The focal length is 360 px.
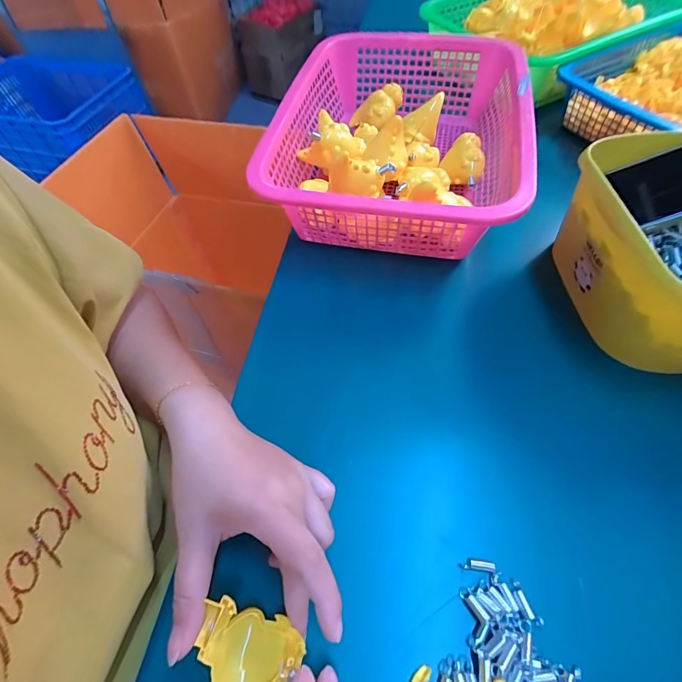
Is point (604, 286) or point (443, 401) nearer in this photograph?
point (604, 286)

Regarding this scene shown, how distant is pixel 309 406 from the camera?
1.643 feet

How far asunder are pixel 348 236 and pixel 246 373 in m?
0.245

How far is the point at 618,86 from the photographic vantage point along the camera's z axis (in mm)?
509

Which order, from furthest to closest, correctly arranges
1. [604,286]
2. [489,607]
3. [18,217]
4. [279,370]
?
[279,370], [604,286], [489,607], [18,217]

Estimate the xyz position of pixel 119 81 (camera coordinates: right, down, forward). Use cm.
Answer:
(-81.1, -94.9, 132.4)

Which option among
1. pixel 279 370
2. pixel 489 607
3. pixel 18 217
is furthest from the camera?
pixel 279 370

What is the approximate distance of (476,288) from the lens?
0.408m

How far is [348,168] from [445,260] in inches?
5.55

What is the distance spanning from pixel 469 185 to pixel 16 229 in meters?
0.407

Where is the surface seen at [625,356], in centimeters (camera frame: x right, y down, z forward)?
(24.6, 1.3, 31.4)

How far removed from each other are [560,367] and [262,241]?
743 millimetres

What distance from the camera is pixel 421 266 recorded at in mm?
401

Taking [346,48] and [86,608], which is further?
[346,48]

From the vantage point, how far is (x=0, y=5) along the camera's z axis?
4.432 ft

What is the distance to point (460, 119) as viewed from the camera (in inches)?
20.16

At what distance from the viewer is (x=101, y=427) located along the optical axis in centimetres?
20.7

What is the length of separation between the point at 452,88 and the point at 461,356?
0.379 m

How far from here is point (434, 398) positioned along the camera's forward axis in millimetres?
457

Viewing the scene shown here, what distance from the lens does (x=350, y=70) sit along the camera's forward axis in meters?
0.492

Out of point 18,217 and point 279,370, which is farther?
point 279,370

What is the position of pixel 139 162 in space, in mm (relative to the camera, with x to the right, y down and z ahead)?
(-458, -406, 824)

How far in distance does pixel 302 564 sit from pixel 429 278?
307 millimetres
